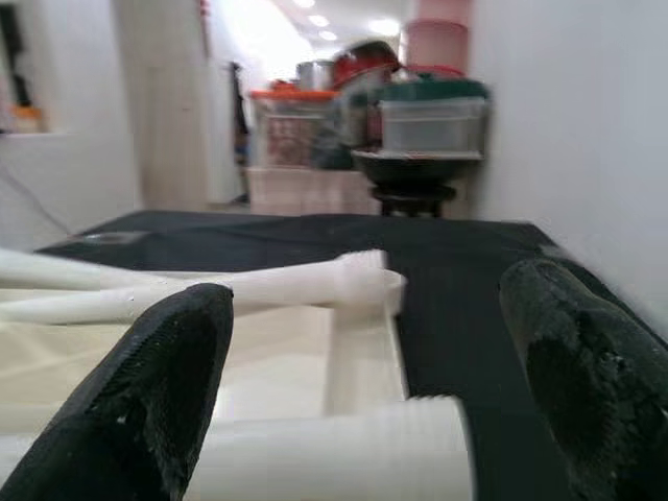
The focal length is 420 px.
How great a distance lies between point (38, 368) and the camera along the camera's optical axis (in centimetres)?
30.3

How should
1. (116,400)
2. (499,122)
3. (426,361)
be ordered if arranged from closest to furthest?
1. (116,400)
2. (426,361)
3. (499,122)

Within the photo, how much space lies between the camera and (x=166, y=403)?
0.068 meters

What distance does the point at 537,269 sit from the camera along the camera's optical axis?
0.296 ft

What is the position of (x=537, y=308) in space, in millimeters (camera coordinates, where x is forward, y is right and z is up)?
(82, 39, -12)

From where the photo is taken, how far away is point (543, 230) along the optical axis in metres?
0.785

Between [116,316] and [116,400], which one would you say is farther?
[116,316]

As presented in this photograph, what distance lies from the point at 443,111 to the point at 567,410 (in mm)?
1082

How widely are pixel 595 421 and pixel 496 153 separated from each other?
1.049m

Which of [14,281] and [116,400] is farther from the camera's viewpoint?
[14,281]

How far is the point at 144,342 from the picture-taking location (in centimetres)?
6.9

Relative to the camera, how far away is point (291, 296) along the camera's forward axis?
0.370 meters

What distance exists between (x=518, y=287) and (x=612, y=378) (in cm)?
3.1

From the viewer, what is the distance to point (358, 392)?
295 millimetres

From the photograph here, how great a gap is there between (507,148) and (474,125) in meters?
0.149

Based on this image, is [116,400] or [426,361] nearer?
[116,400]

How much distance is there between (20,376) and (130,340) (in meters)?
0.303

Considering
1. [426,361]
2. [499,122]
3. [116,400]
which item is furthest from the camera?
[499,122]

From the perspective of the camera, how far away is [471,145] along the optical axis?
1.087 m

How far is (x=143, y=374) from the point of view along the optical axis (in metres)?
0.064

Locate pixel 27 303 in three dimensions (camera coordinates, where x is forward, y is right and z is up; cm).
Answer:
(38.5, -28.0, -5.2)

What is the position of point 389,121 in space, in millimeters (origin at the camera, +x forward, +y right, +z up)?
(1108, 145, 325)

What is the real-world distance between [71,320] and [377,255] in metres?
0.277
